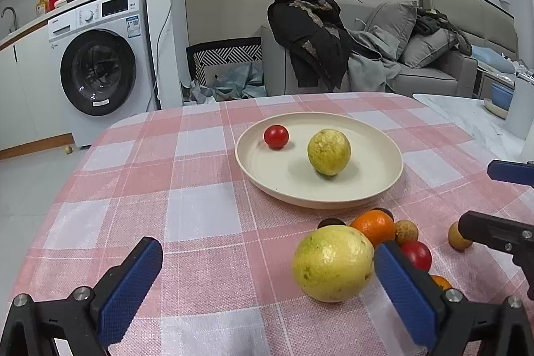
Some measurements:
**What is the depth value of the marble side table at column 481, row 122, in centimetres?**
75.1 cm.

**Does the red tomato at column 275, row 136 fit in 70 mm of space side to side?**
Yep.

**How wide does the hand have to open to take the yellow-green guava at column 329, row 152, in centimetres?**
5.4 cm.

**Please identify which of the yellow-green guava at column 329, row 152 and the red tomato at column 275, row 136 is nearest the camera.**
The yellow-green guava.

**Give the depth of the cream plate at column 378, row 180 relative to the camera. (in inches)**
11.7 in.

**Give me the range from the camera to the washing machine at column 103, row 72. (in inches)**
49.0 in.

